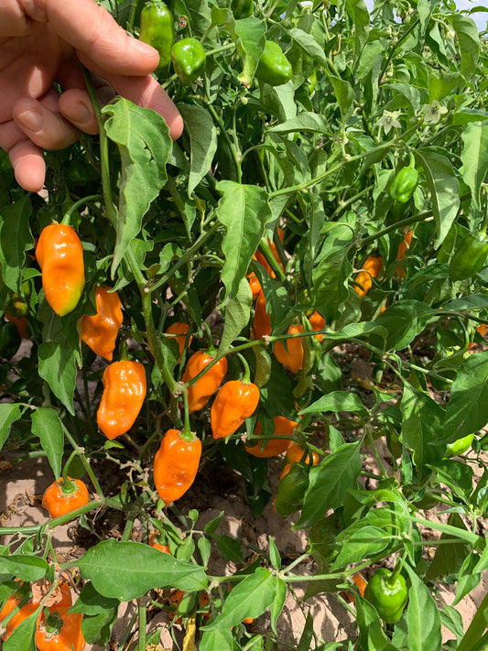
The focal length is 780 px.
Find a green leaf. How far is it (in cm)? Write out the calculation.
Location: (136, 165)
Endpoints: (113, 275), (140, 106)
Span in the image = sqrt((140 - 113)^2 + (275 - 106)^2) = 171 px
Actual span: about 8.3 cm
Depth = focal length * actual span / span in the image = 780 * 8.3 / 171 = 37.9 cm
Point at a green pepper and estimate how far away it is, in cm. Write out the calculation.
Location: (291, 490)
Endpoints: (281, 516), (302, 464)
Span in the image = sqrt((302 - 281)^2 + (516 - 464)^2) = 56 px
Actual span: about 3.8 cm
Depth = focal length * actual span / span in the image = 780 * 3.8 / 56 = 52.9 cm
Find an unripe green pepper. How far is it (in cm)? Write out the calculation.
Location: (387, 594)
Endpoints: (381, 568), (394, 623)
Span in the image = sqrt((394 - 381)^2 + (623 - 568)^2) = 57 px
Actual span: about 3.1 cm
Depth = focal length * actual span / span in the image = 780 * 3.1 / 57 = 42.4 cm
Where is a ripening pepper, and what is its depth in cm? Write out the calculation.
Location: (61, 266)
Endpoints: (57, 223), (66, 313)
Span in the image = sqrt((66 - 57)^2 + (313 - 223)^2) = 90 px
Actual span: about 5.2 cm
Depth = focal length * actual span / span in the image = 780 * 5.2 / 90 = 45.1 cm
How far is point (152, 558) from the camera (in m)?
0.417
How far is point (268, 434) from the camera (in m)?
0.557
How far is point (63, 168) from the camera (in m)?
0.502
